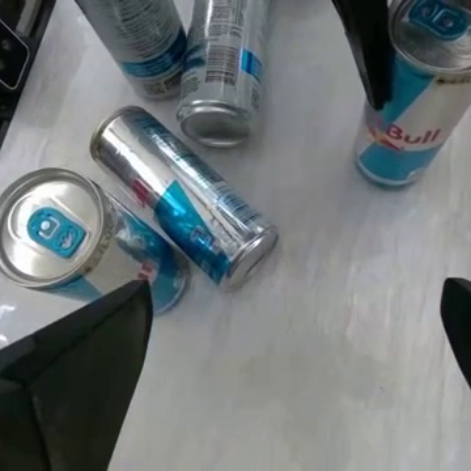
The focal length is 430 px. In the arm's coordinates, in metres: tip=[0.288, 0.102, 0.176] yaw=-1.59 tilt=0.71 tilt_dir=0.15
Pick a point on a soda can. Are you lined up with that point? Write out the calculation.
Soda can: pixel (220, 230)
Going straight down, the gripper lands at: (313, 353)
Offset right in the image ≈ -0.051 m
Offset up in the image ≈ 0.067 m
Image right, in the arm's axes = (cos(yaw), sin(yaw)) = (cos(-1.59), sin(-1.59)) = (-0.019, -1.000)
Image up, in the arm's axes = (-sin(yaw), cos(yaw)) = (1.000, -0.019)
Move = offset right · image right + offset up · image up = -0.051 · (-0.019, -1.000) + 0.067 · (1.000, -0.019) = (0.068, 0.050) m
Target = tip + move = (0.288, 0.102) + (0.068, 0.050) = (0.356, 0.152) m
Length of the move = √(0.068² + 0.050²) = 0.084 m
Lined up (within 0.02 m)? 0.084 ≥ 0.02, so no
